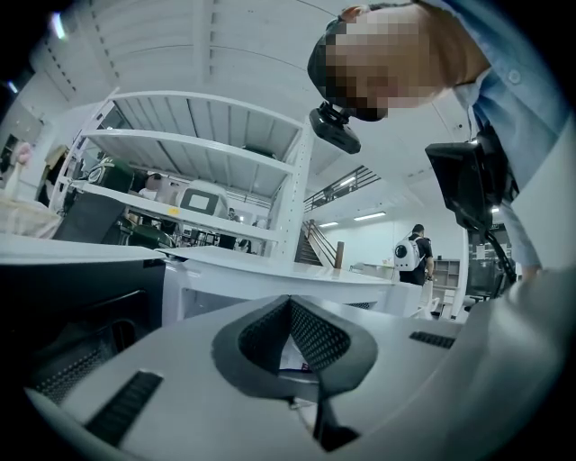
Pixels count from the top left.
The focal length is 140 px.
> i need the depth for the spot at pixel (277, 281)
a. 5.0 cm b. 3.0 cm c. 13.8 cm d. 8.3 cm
c
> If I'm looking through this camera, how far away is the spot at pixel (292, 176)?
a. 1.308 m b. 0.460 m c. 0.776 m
c
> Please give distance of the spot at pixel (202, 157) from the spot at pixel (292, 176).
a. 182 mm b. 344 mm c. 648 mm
c
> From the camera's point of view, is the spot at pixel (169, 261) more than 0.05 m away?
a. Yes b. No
a
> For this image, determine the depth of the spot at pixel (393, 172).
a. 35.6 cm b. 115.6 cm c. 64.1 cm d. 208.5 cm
d
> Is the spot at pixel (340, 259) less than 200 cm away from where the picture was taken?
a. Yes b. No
b
